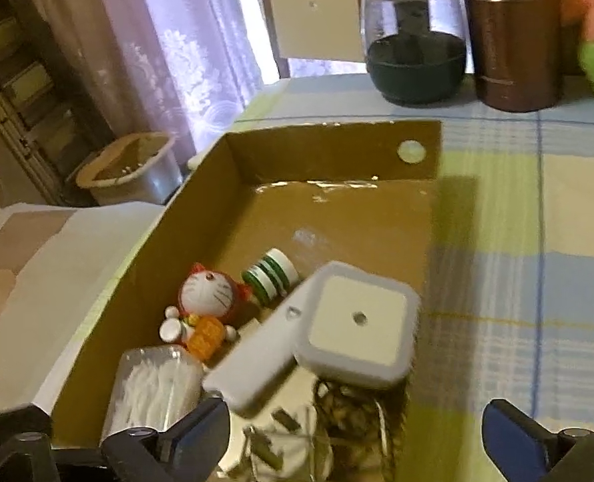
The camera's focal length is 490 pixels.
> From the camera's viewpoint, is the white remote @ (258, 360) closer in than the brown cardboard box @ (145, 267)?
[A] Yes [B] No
A
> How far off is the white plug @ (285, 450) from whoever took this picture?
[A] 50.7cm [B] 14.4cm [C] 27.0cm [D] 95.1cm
C
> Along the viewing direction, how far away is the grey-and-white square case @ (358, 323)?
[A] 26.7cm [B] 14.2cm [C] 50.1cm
A
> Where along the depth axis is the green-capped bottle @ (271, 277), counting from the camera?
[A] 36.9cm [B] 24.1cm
A
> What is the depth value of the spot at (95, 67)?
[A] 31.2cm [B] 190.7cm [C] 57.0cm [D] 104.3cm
B
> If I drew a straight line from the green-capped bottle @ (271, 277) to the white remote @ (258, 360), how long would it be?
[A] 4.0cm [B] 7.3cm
B
